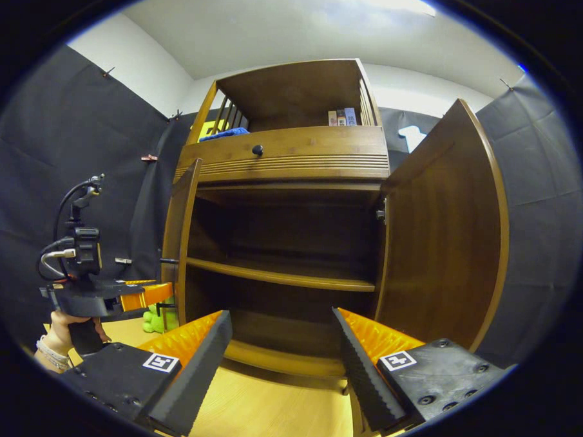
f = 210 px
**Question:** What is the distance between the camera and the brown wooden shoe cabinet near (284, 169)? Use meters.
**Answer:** Depth: 0.442 meters.

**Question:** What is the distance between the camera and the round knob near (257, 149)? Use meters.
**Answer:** Depth: 0.452 meters.

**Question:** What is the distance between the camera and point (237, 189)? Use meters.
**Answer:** Depth: 0.488 meters.

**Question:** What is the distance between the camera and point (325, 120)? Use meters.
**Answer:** Depth: 0.872 meters.

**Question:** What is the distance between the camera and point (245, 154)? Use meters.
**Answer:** Depth: 0.481 meters.

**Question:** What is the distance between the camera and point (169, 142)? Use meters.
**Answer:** Depth: 1.102 meters.

